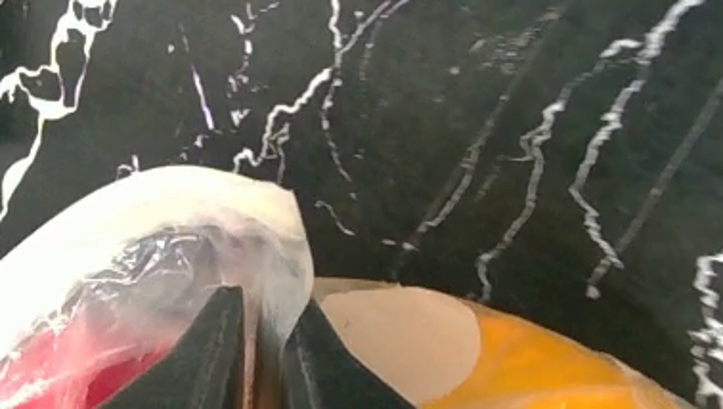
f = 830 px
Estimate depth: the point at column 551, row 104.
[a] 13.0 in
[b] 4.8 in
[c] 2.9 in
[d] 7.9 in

d

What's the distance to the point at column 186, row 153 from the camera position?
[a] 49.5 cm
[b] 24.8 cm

b

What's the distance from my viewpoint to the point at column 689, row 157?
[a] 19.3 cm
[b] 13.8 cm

a

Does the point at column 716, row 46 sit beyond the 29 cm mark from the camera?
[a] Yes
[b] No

b

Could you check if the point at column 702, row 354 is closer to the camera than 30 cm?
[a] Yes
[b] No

a

